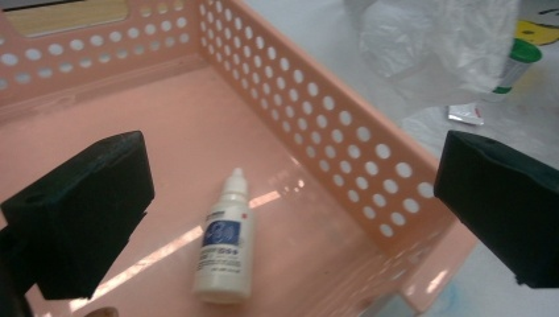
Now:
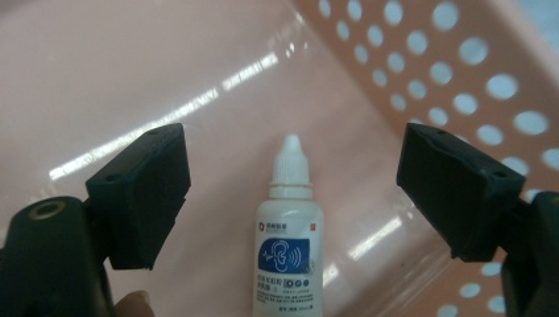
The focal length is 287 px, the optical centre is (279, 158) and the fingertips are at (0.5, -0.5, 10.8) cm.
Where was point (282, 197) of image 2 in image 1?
[225, 199]
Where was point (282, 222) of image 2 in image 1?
[222, 210]
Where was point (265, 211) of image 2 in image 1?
[212, 208]
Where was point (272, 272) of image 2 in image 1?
[210, 244]
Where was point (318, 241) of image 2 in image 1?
[248, 226]
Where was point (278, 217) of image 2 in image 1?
[220, 208]
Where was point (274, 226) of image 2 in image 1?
[216, 213]
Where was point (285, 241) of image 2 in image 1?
[222, 221]
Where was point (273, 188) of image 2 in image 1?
[221, 196]
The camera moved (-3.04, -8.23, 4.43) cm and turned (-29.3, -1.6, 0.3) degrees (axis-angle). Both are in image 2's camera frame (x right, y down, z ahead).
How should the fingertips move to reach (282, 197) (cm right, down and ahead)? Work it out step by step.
In image 1: (225, 199)
Lens distortion: small
Corrected for the turn = (225, 199) rotated by (29.3, 1.6, -0.3) degrees = (230, 47)
Shift in y = 47 − 197 = -150 px
Pixels from centre = 47 − 158 = -111 px
Depth = (focal length × move down − pixels from centre × move ahead) / shift = (287 × (-8.23) − (-111) × 4.43) / (-150) = (-2362.01 − (-491.73)) / (-150) = -1870.28 / (-150) = 12.5 cm
Right of the camera = (x − centre x) × depth / focal length = (282 − 279) × 12.5 / 287 = 0.1 cm
Down from the camera = (y − centre y) × depth / focal length = (197 − 158) × 12.5 / 287 = 1.7 cm
Offset = (right, down, depth) − fingertips = (0.1, 1.7, 12.5) − (0.5, -0.5, 10.8) = (-0.4, 2.2, 1.7) cm
Would closing now pinch that exact spot? no
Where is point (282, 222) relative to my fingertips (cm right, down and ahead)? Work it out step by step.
In image 1: (222, 210)
Lens distortion: small
Corrected for the turn = (222, 210) rotated by (29.3, 1.6, -0.3) degrees = (228, 59)
Shift in y = 59 − 222 = -163 px
Pixels from centre = 59 − 158 = -99 px
Depth = (focal length × move down − pixels from centre × move ahead) / shift = (287 × (-8.23) − (-99) × 4.43) / (-163) = (-2362.01 − (-438.57)) / (-163) = -1923.44 / (-163) = 11.8 cm
Right of the camera = (x − centre x) × depth / focal length = (282 − 279) × 11.8 / 287 = 0.1 cm
Down from the camera = (y − centre y) × depth / focal length = (222 − 158) × 11.8 / 287 = 2.6 cm
Offset = (right, down, depth) − fingertips = (0.1, 2.6, 11.8) − (0.5, -0.5, 10.8) = (-0.4, 3.1, 1.0) cm
Would closing now pinch that exact spot? no
